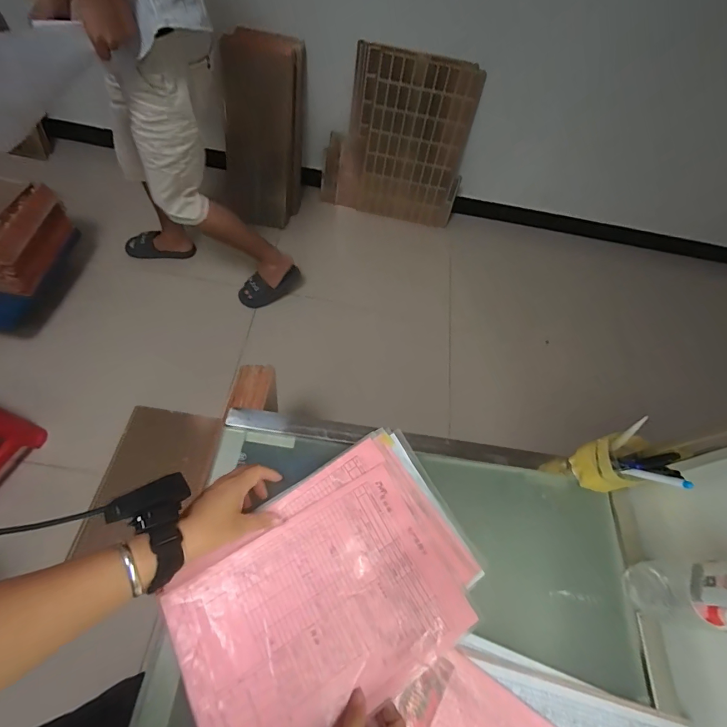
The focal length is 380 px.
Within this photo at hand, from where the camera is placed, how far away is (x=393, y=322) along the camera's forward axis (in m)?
2.094

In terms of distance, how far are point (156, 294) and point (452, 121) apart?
142.0 centimetres

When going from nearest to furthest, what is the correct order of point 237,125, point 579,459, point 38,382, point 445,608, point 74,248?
point 445,608 < point 579,459 < point 38,382 < point 74,248 < point 237,125

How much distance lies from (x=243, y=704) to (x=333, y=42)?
6.063 ft

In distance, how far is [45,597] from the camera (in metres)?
0.302

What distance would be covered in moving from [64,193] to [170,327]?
0.643m

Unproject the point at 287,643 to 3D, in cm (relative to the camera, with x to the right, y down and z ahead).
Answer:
(-8.4, 30.8, 42.0)

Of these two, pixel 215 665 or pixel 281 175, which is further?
pixel 281 175

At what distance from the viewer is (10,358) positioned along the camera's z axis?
1.334 meters

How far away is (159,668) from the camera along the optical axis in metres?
0.419

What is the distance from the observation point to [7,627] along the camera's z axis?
0.283 metres

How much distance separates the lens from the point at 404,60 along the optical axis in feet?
4.812

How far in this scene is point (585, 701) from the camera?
43.2 centimetres

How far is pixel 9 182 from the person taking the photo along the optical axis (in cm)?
126.0

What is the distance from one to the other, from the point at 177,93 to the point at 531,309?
178.0cm

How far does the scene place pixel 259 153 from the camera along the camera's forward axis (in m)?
1.744

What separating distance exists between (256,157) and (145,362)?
1.048m

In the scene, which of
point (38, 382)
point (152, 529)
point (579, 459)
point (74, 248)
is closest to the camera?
point (152, 529)

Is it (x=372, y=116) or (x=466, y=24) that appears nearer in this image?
(x=466, y=24)

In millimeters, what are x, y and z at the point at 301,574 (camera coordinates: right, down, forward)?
(-74, 253, 456)

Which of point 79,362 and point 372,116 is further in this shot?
point 372,116

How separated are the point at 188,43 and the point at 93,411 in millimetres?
1163

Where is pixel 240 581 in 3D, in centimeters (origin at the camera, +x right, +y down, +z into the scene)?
(-14.3, 25.4, 44.4)
